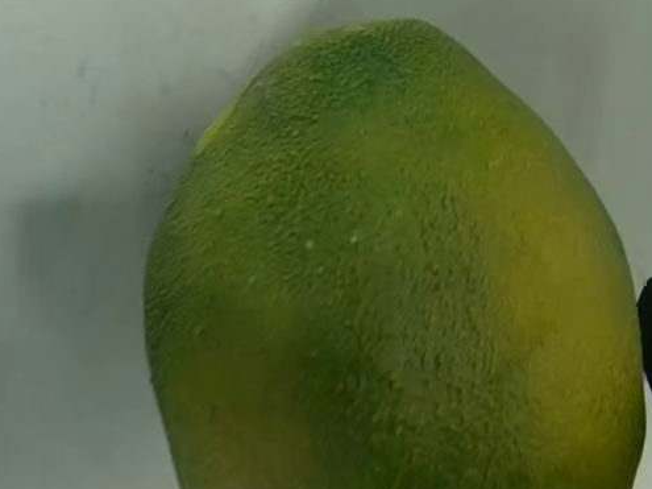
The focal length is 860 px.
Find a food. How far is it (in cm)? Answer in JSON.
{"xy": [391, 345], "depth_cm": 8.6}
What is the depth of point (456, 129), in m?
0.087
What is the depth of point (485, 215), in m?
0.087
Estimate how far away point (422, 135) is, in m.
0.087
